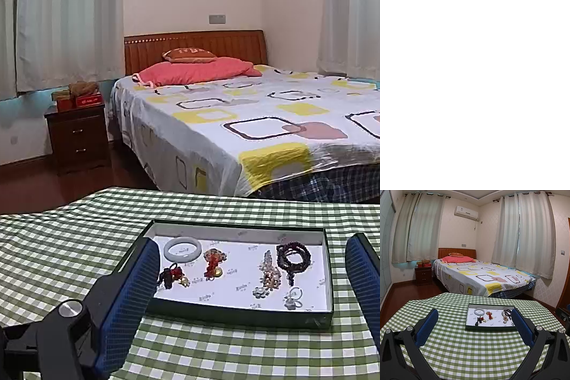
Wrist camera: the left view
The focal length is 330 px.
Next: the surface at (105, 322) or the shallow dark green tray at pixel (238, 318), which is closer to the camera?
the surface at (105, 322)
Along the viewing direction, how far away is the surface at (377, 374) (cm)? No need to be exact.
~30 cm
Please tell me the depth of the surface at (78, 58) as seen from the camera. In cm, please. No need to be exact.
~235 cm
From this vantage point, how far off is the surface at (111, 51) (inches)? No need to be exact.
~95 in
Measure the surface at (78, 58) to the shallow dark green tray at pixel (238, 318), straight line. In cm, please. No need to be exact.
~247 cm
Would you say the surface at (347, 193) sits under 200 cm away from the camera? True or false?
true
